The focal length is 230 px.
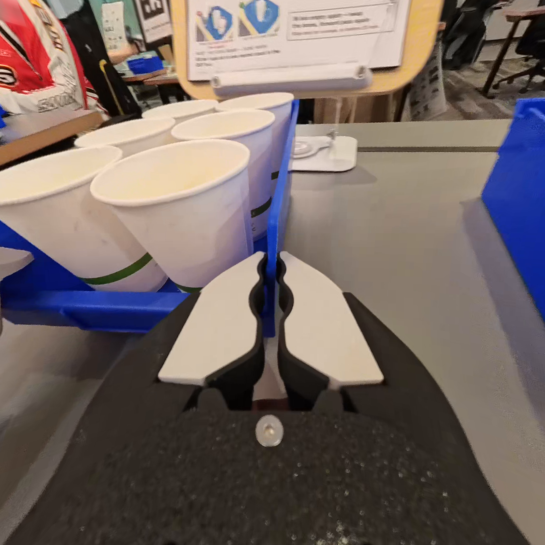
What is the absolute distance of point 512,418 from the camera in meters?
0.141

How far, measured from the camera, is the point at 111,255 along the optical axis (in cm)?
16.8

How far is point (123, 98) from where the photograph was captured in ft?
3.813

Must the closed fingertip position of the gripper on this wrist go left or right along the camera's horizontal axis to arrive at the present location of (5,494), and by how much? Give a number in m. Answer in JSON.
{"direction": "left", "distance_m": 0.161}

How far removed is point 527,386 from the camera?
152 millimetres

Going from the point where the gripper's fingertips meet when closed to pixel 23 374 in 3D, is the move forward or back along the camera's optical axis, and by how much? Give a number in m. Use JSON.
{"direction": "forward", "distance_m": 0.047}

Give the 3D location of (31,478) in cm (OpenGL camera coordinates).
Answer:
(-15.1, -12.9, -14.3)

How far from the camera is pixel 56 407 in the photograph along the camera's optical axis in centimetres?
17.0

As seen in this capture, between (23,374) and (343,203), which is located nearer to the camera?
(23,374)

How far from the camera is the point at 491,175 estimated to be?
0.276 metres

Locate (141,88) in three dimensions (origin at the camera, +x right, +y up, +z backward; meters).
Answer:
(-1.947, 2.742, -3.406)

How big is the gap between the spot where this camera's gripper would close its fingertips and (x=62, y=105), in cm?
127.7

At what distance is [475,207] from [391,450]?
355mm

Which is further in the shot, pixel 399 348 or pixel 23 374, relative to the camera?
pixel 23 374

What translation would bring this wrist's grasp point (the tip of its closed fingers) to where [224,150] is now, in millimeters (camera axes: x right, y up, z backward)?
(-29, 67, -1)

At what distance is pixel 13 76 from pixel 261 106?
125.1cm

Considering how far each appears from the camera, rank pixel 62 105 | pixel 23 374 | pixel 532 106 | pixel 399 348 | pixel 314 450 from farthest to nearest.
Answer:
pixel 62 105 → pixel 532 106 → pixel 23 374 → pixel 399 348 → pixel 314 450

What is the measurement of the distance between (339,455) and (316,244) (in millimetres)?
237

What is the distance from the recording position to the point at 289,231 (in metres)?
0.290

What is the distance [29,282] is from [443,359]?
32.7 centimetres

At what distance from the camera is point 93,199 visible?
141 millimetres

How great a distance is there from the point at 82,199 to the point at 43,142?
0.727 meters

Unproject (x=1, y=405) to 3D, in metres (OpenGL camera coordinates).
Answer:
(-0.207, -0.102, -0.175)

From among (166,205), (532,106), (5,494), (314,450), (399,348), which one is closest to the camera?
(314,450)

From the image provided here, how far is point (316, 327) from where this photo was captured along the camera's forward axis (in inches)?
3.11

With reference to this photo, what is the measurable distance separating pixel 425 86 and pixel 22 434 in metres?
2.572

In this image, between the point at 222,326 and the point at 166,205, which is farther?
the point at 166,205
